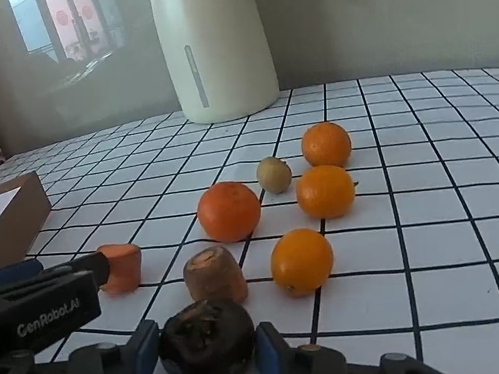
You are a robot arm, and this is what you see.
Scanning the photo from top to bottom, which of the orange at 303,256 or the dark fruit at 206,347 would you reach first?
Answer:
The orange.
Suppose this photo were printed on window glass so it reads correctly from indoors. Seen from indoors, is the dark fruit at 206,347 to the right or left of the orange at 303,256?
Answer:
Left.
If a spotlight sweeping sideways lit the orange at 303,256 first and then the dark fruit at 206,347, which way was it moving, right or left?
Answer:
Left.
